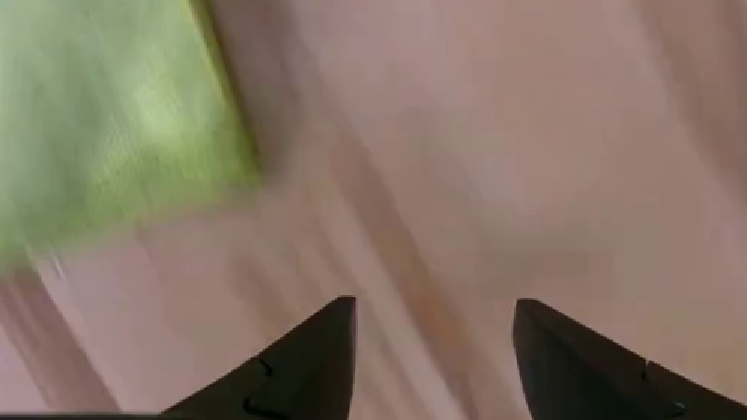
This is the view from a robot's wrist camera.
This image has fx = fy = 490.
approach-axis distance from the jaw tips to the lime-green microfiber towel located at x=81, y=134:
1.2 in
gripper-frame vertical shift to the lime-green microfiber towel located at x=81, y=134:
up 1.5 in
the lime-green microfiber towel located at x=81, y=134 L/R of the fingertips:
left
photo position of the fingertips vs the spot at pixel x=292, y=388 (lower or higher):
higher
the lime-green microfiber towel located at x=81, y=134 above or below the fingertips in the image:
above
